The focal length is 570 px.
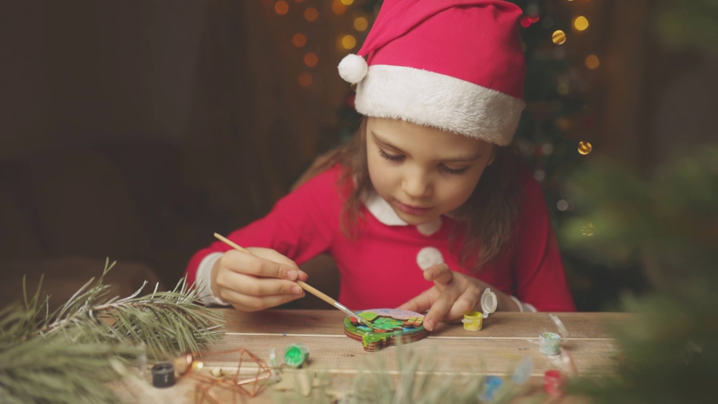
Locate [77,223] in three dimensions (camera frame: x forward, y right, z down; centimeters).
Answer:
(197, -97, 7)

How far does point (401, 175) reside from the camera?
1.06 metres

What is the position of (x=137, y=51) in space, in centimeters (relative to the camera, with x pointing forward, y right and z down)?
(232, -90, -61)

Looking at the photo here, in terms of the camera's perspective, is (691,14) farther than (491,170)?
No

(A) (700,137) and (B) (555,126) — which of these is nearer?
(B) (555,126)

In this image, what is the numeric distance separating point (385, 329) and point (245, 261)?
0.84ft

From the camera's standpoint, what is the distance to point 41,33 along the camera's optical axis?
1780mm

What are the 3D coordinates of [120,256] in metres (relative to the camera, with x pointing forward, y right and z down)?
(2.20, -0.92, 0.21)

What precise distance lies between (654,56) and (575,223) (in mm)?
2907

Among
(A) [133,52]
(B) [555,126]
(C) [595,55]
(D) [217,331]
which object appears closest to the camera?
(D) [217,331]

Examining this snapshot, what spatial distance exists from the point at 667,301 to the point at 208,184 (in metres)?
2.48

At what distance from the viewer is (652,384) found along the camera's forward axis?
0.36 meters

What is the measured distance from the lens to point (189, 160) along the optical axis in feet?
8.59

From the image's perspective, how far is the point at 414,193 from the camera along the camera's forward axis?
3.32 feet

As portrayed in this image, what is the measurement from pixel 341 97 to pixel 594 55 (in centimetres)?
127

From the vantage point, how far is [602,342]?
85 centimetres

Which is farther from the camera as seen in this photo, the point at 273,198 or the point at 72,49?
the point at 273,198

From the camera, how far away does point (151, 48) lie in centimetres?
239

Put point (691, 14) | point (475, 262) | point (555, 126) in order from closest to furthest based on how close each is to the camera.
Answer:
point (691, 14)
point (475, 262)
point (555, 126)

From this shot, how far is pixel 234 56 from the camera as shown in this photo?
279 centimetres

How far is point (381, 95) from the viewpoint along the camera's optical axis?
1036 mm

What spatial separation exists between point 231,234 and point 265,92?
1611 millimetres

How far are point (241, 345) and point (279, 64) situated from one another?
2.30 m
